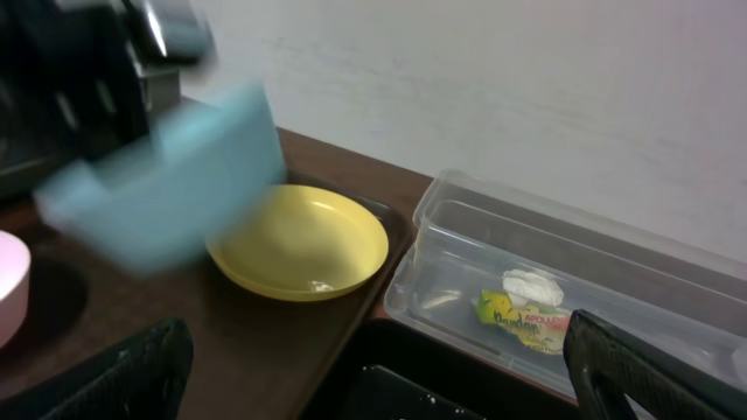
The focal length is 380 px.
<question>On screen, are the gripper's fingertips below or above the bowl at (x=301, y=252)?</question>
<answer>Below.</answer>
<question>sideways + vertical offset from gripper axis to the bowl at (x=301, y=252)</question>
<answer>0.071 m left, then 0.129 m down.</answer>
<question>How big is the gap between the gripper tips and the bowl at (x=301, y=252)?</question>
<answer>Approx. 0.298 m.</answer>
